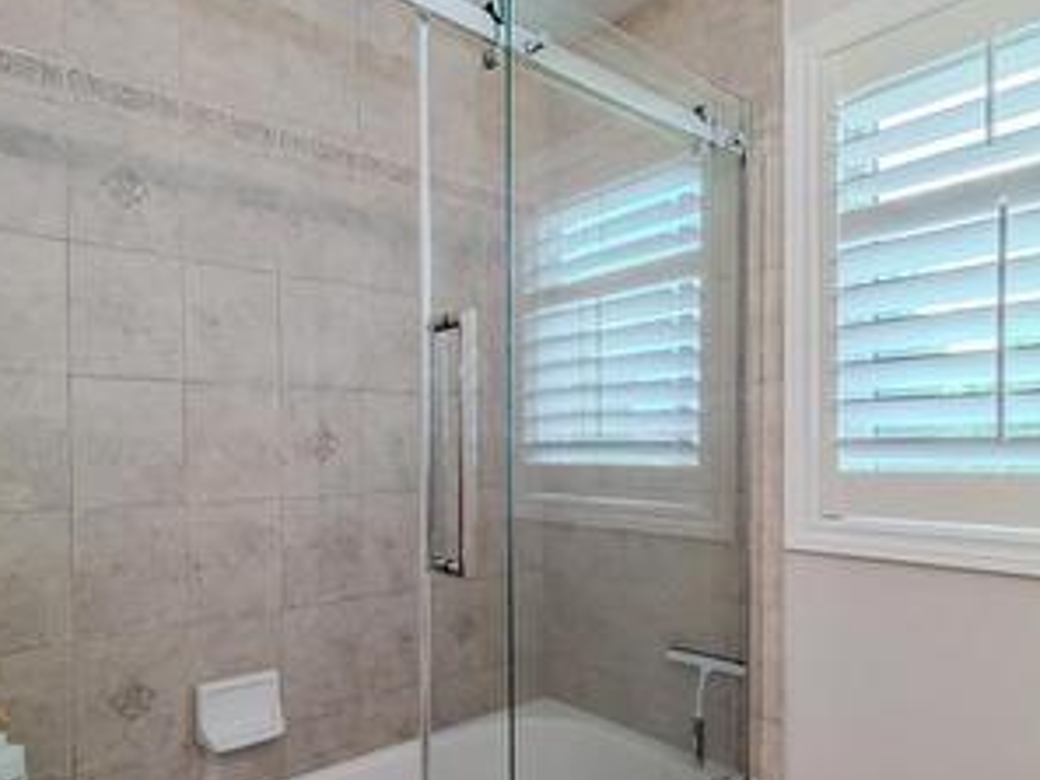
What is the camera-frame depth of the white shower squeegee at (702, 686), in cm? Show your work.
Edge pixels: (671, 645), (703, 765)
True size parallel to the image plane ≈ 28.2 cm
Apparent size = √((703 − 671)² + (765 − 645)²) = 124 px
Focal length ≈ 750 px
Distance from the camera = focal length × true size ÷ apparent size = 750 × 28.2 ÷ 124 = 170.6 cm
